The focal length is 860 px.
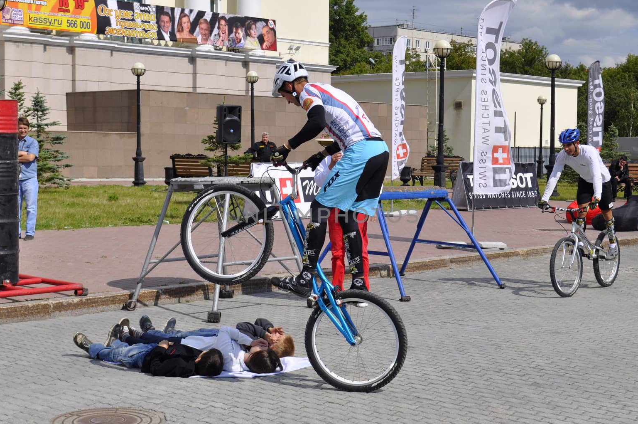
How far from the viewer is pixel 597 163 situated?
10.3 meters

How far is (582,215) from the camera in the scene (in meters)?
10.3

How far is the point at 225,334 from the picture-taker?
19.9 feet

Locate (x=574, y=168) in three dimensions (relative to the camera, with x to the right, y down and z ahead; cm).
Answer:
(321, -54, 1074)

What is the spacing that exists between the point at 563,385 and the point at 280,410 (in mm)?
2002

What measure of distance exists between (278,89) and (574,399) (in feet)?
10.6

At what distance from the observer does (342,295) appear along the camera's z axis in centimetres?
561

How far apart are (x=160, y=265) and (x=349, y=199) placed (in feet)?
18.3

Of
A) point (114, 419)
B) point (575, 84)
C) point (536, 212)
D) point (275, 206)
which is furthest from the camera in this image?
point (575, 84)

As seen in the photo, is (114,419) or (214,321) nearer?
(114,419)

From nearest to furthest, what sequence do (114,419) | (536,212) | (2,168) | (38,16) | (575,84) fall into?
1. (114,419)
2. (2,168)
3. (536,212)
4. (38,16)
5. (575,84)

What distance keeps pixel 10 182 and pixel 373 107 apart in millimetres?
34570

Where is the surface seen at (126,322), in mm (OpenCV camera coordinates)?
(-1475, 848, 6565)

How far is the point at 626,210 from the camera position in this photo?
1822 cm

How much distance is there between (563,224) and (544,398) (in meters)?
14.0

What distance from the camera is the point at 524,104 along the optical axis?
177 ft

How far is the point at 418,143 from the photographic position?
44.2 metres

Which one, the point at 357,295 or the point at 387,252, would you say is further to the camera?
the point at 387,252

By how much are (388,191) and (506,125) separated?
4760mm

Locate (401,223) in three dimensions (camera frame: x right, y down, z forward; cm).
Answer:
(181, 25, 1878)

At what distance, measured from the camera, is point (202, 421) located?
4859 millimetres

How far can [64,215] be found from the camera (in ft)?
59.8
